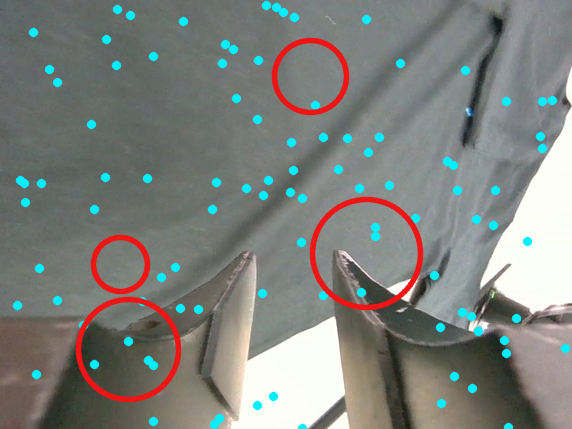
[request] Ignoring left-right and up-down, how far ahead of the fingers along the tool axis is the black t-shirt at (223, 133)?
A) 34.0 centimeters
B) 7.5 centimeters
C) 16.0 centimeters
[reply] B) 7.5 centimeters
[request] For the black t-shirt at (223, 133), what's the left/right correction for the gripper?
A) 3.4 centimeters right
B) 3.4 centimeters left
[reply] B) 3.4 centimeters left
